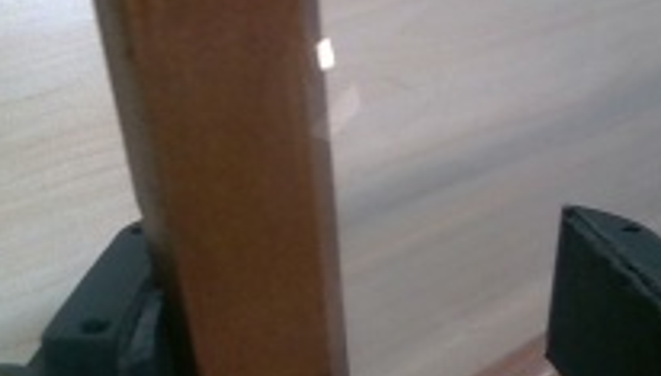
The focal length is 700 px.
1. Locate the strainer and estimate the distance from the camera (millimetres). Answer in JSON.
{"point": null, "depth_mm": null}
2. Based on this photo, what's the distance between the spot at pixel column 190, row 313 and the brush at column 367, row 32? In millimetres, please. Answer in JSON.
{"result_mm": null}
